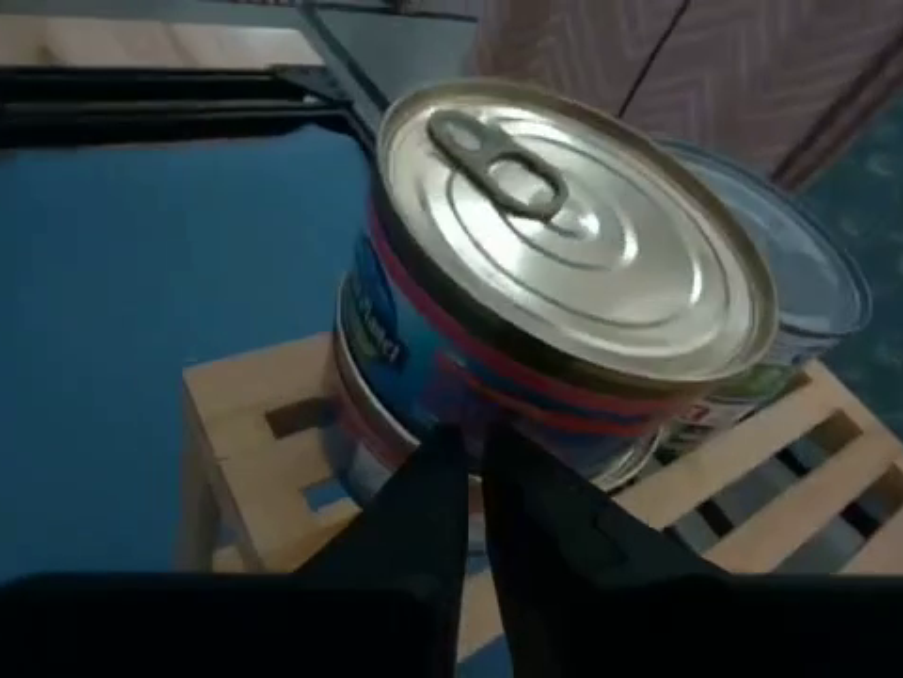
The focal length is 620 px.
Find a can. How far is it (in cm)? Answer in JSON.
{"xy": [561, 292], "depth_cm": 10.8}
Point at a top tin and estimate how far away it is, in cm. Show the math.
Pixel: (582, 242)
Edge pixels: (380, 140), (772, 336)
Span in pixels = √((772 − 380)² + (336 − 140)²) = 438 px
Real span ≈ 8.5 cm
Distance = focal length × real span ÷ span in pixels = 620 × 8.5 ÷ 438 = 12.0 cm
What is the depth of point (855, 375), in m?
1.491
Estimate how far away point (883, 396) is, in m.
1.455
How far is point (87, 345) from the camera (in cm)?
35.3
